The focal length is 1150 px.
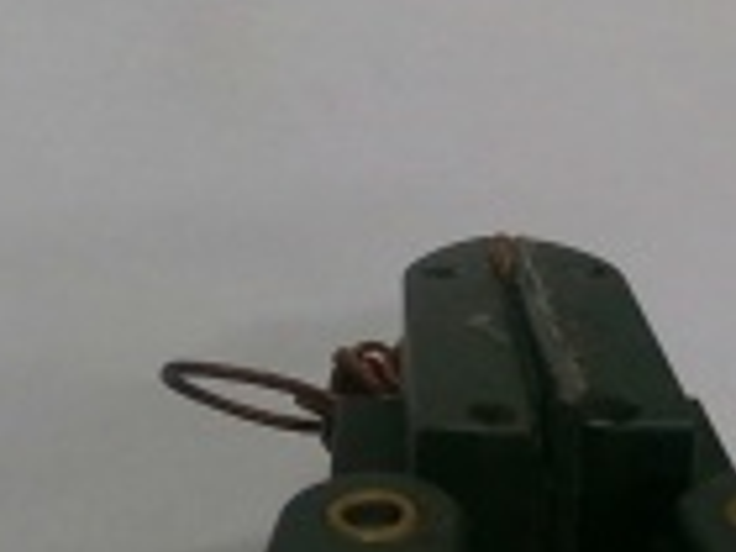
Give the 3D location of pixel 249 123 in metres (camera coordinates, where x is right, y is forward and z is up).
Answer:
(-0.021, 0.203, 0.027)

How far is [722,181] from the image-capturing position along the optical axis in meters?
0.214

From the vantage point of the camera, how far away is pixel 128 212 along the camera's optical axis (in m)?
0.186

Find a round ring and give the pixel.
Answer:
[244, 391]

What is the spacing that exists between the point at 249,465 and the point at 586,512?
0.278 ft

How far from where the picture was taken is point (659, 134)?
0.220 metres

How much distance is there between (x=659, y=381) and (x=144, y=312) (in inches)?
4.05

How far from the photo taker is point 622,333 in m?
0.094

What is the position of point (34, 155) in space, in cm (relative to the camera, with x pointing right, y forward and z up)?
(-5.5, 19.0, 2.0)

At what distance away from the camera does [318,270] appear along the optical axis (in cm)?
18.4

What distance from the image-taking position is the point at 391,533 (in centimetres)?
7.3

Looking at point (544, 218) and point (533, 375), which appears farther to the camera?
point (544, 218)

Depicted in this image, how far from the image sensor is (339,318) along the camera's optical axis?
0.178 meters

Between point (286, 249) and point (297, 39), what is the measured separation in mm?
54

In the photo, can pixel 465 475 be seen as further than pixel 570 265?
No

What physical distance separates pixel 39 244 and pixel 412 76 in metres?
0.079

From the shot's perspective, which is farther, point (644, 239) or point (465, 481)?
point (644, 239)

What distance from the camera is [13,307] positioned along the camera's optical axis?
17.0 centimetres
